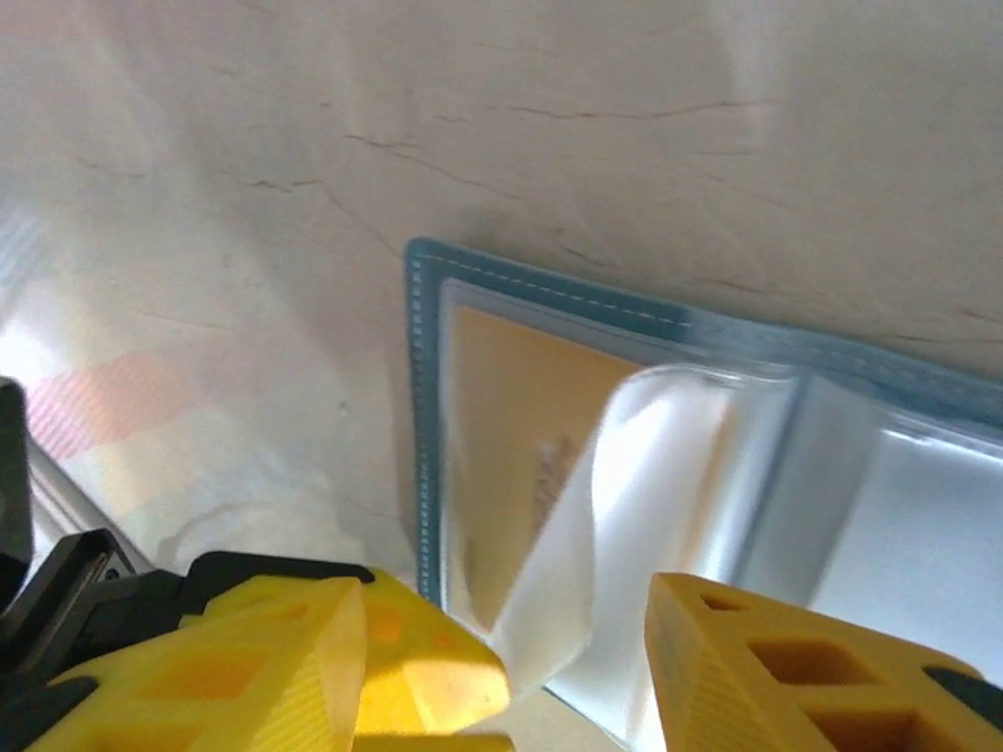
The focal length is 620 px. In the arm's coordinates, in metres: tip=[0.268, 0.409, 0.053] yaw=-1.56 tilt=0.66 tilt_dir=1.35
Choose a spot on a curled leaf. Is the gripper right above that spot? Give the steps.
Curled leaf: pixel (643, 455)
Spot straight below the gripper: (592, 530)
Gap right in the image ~ 0.008 m
Gap up in the image ~ 0.017 m
Image right, in the arm's axes = (cos(yaw), sin(yaw)) = (cos(-1.56), sin(-1.56)) = (0.011, -1.000)
Image up, in the arm's axes = (-sin(yaw), cos(yaw)) = (1.000, 0.011)
Move = gap right * image right + gap up * image up = 0.008 * (0.011, -1.000) + 0.017 * (1.000, 0.011) = (0.017, -0.008) m
New position = tip + move = (0.268, 0.409) + (0.017, -0.008) = (0.285, 0.401) m
Distance to move = sqrt(0.017**2 + (-0.008)**2) = 0.019 m
Lined up (within 0.02 m)? 0.019 < 0.02, so yes
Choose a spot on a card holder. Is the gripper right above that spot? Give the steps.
Card holder: pixel (420, 361)
Spot straight below the gripper: (592, 530)
Gap right in the image ~ -0.050 m
Gap up in the image ~ 0.022 m
Image right, in the arm's axes = (cos(yaw), sin(yaw)) = (cos(-1.56), sin(-1.56)) = (0.011, -1.000)
Image up, in the arm's axes = (-sin(yaw), cos(yaw)) = (1.000, 0.011)
Move = gap right * image right + gap up * image up = -0.050 * (0.011, -1.000) + 0.022 * (1.000, 0.011) = (0.021, 0.050) m
New position = tip + move = (0.268, 0.409) + (0.021, 0.050) = (0.289, 0.459) m
Distance to move = sqrt(0.021**2 + 0.050**2) = 0.054 m
Lined up (within 0.02 m)? 0.054 >= 0.02, so no
